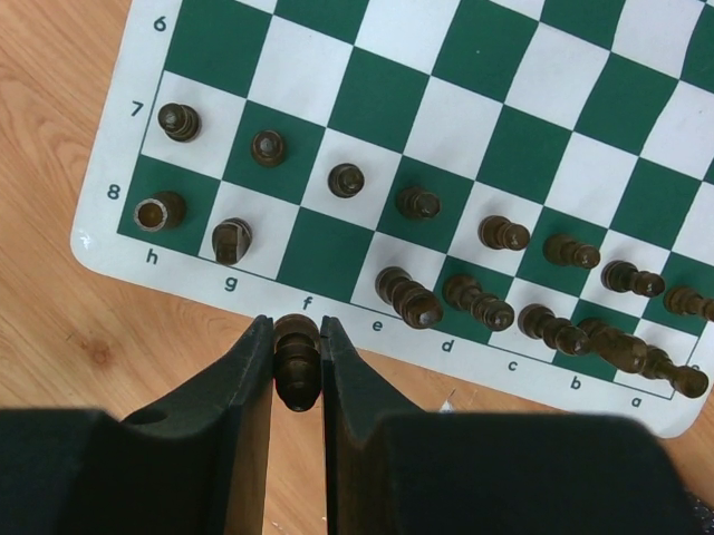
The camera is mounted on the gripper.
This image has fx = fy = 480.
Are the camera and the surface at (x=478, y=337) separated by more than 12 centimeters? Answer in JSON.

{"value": true}

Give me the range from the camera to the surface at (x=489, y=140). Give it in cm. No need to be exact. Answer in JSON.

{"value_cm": 23}

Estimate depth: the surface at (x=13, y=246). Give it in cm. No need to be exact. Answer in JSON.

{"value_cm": 20}

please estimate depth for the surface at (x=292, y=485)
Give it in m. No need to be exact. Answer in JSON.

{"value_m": 0.25}

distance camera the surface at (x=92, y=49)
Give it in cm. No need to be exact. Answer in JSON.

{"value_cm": 19}

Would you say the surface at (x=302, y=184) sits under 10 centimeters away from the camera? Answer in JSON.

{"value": false}

